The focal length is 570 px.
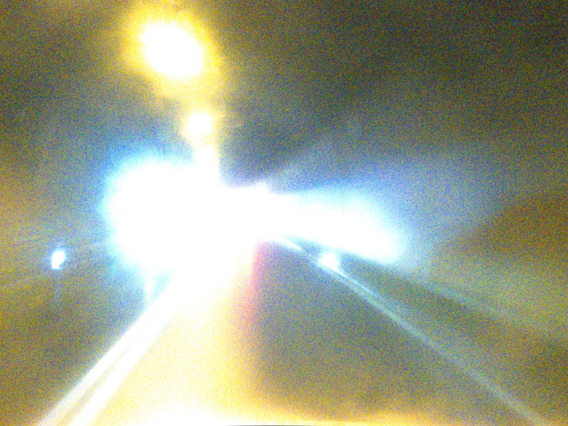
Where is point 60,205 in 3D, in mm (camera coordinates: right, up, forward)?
(-8035, 261, 20458)

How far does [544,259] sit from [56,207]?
17.2 m

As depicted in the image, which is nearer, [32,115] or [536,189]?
[536,189]

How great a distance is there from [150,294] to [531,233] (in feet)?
19.3

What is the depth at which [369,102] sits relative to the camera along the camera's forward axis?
1613 centimetres

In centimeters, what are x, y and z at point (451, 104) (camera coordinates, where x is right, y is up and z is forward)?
(305, 188, 1051)

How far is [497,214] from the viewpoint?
29.4 ft

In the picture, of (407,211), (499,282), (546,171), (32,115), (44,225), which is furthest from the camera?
(44,225)

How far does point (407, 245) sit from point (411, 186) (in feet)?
4.32

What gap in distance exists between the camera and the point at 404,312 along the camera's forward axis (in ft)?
28.5

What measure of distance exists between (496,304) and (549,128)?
2532mm

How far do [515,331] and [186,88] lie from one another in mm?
12715

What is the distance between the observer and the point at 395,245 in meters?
14.5

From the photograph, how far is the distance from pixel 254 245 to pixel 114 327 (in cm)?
2335

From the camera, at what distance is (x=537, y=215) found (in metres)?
7.81

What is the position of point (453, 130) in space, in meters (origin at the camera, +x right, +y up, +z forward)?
(3.14, 1.45, 10.66)

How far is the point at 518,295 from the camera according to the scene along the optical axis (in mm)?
7959

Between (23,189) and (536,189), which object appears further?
(23,189)

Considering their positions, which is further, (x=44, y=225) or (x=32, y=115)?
(x=44, y=225)

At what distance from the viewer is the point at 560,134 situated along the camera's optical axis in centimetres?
731

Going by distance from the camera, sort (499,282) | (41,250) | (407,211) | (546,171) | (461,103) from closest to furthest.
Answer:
(546,171) → (499,282) → (461,103) → (407,211) → (41,250)

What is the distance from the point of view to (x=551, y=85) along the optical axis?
7302 mm

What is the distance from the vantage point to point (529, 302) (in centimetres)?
773
